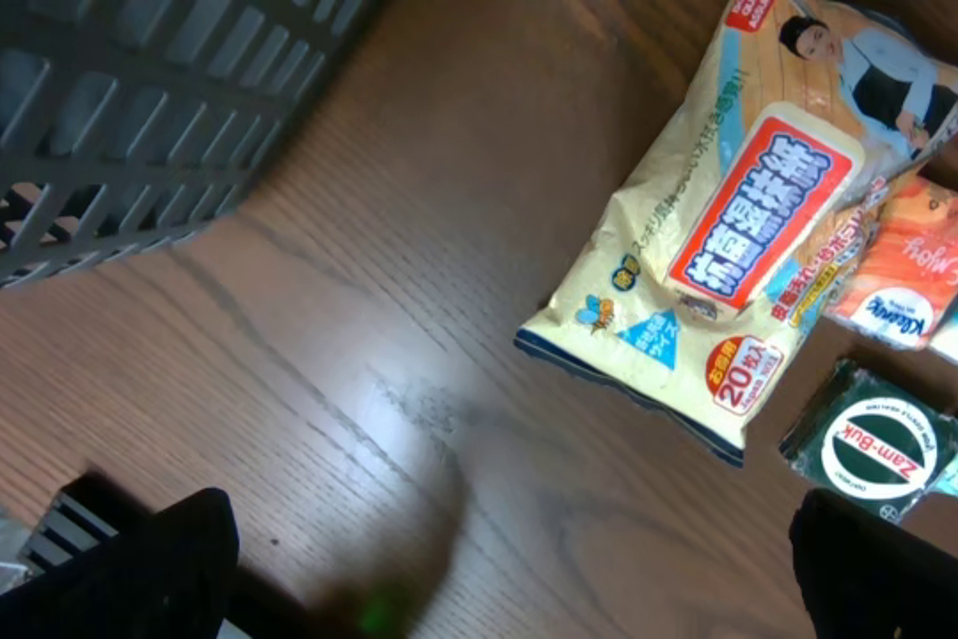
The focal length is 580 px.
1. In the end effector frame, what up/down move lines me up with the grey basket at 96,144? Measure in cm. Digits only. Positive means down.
-4.5
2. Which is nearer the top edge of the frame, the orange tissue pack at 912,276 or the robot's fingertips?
the orange tissue pack at 912,276
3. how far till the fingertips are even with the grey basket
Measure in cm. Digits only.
10.5
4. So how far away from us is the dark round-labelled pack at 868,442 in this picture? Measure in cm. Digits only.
28.8
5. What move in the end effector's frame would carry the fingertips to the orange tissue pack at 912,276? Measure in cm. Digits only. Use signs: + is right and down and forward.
18.9, 2.6, 17.9
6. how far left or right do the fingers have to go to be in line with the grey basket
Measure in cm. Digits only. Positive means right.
-12.2
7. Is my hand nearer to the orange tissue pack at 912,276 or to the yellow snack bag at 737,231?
yellow snack bag
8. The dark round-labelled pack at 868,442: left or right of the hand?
right
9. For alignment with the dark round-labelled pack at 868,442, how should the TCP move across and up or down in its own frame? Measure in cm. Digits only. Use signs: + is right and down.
18.2, 11.0
